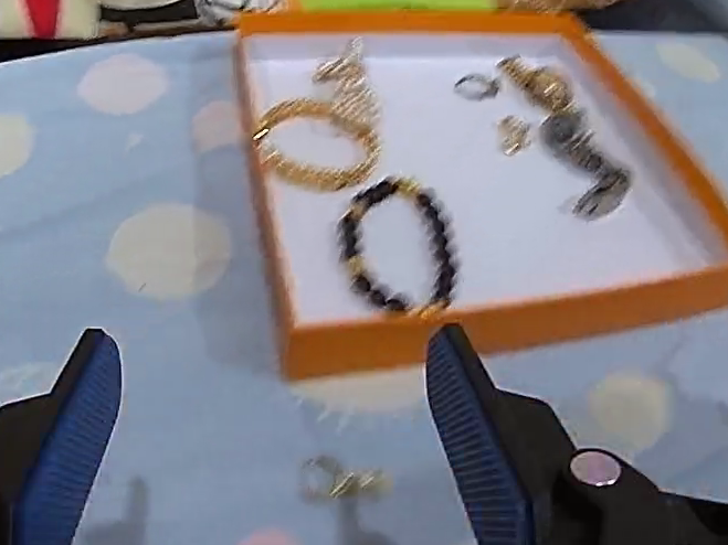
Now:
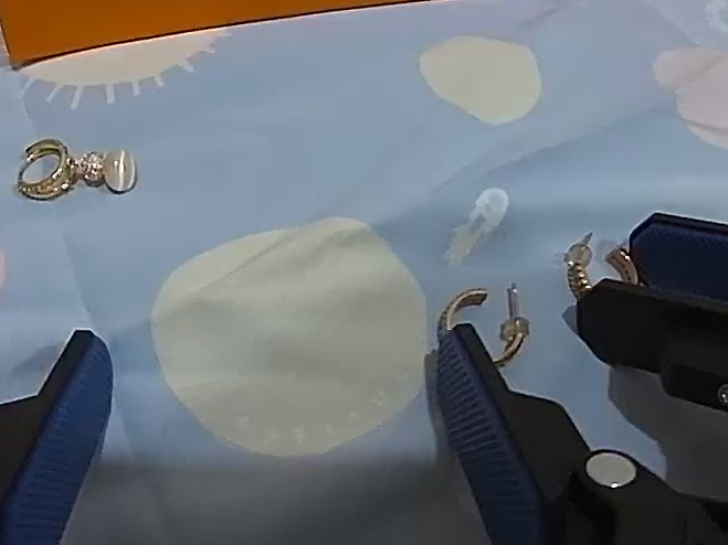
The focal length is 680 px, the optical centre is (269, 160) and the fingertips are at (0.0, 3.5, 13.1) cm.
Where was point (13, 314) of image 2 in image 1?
out of view
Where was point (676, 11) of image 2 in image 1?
out of view
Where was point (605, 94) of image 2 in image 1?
[715, 421]
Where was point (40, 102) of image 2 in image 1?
[313, 420]
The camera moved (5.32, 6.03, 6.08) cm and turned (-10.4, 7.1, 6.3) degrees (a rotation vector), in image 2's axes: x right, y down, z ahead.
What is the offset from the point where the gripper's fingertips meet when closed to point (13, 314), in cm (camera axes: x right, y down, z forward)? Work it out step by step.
In image 1: out of view, so can't triangulate
Depth ~ 13.0 cm
Right of the camera ~ -5.2 cm
Down from the camera ~ 3.2 cm
From the fingertips = (right, down, depth) - fingertips = (-5.2, 3.2, 13.0) - (0.0, 3.5, 13.1) = (-5.2, -0.3, -0.1) cm
Between the fingers? no
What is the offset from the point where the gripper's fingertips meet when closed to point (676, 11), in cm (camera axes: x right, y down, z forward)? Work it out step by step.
In image 1: out of view, so can't triangulate
Depth ~ 21.0 cm
Right of the camera ~ 14.7 cm
Down from the camera ~ -5.4 cm
From the fingertips = (right, down, depth) - fingertips = (14.7, -5.4, 21.0) - (0.0, 3.5, 13.1) = (14.7, -8.9, 7.9) cm
Between the fingers? no
